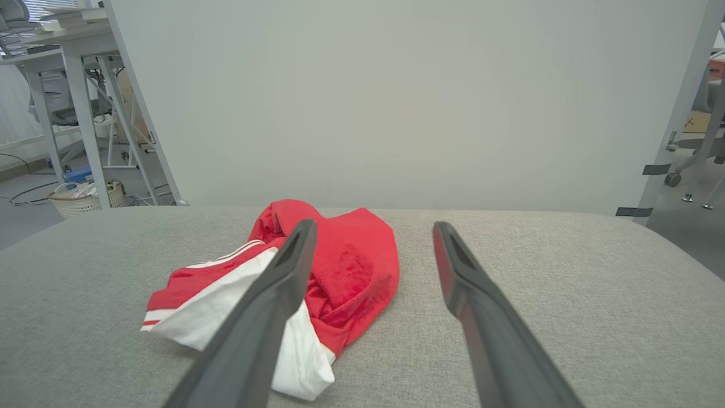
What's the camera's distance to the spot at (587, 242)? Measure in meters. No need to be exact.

About 0.38 m from the camera.

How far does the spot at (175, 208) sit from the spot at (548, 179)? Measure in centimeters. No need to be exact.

Around 76 cm, point to point.

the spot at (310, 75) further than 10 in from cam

Yes.

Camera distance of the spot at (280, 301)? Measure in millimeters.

79 mm or so.

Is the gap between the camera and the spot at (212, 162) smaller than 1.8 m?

Yes.

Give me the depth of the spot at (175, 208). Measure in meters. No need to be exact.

Its depth is about 0.57 m.

